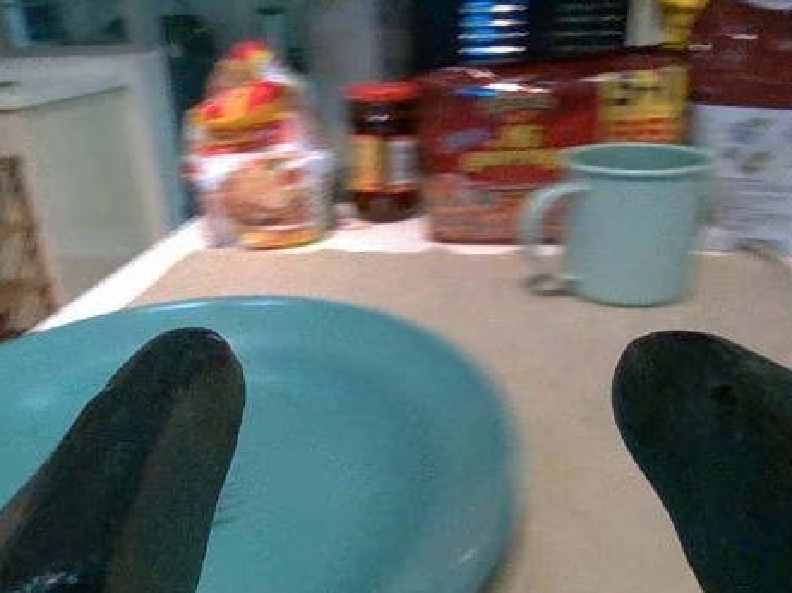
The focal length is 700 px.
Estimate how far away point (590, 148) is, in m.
0.43
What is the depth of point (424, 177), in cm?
51.6
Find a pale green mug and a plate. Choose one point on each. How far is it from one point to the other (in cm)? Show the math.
Pale green mug: at (628, 221), depth ≈ 37.7 cm
Plate: at (345, 453), depth ≈ 25.8 cm
Gap in the image plane ≈ 17.6 cm
Depth gap = 37.7 − 25.8 = 11.9 cm
Straight-line distance = √(gap in the image plane² + depth gap²) = √(17.6² + 11.9²) = 21.2 cm
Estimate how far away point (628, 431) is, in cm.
10.1
